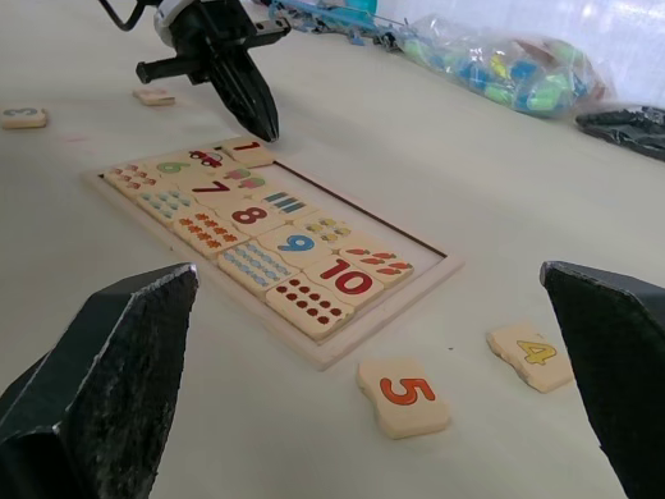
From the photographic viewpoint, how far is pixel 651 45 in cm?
71.5

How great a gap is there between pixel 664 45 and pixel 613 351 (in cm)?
81.9

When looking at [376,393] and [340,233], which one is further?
[340,233]

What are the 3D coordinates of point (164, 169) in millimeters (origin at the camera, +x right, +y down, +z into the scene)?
(-109, -52, 322)

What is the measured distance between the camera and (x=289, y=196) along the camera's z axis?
32.1 cm

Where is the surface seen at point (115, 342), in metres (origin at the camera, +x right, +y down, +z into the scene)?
(-0.029, 0.013, 0.067)

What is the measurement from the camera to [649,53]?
0.719 meters

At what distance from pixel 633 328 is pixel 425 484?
0.123 meters

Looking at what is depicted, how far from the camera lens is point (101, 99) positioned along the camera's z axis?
16.28 inches

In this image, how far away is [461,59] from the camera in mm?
667

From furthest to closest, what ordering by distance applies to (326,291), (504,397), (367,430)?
(326,291) → (504,397) → (367,430)

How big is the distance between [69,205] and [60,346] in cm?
24.4

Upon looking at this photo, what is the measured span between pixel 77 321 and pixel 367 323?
17.8 cm

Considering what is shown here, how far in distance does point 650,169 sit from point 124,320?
57.8 cm

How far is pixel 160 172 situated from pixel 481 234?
0.212 meters

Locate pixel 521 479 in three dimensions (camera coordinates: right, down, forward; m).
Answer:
(0.069, 0.084, 0.183)

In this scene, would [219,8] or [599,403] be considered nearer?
[599,403]

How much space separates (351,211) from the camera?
1.064 feet

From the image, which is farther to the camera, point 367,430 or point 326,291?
point 326,291

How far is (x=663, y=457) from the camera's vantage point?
0.224ft

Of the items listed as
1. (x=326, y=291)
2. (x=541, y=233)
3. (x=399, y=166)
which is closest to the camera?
(x=326, y=291)

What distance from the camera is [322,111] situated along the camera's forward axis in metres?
0.476

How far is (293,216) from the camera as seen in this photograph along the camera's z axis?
30.0cm
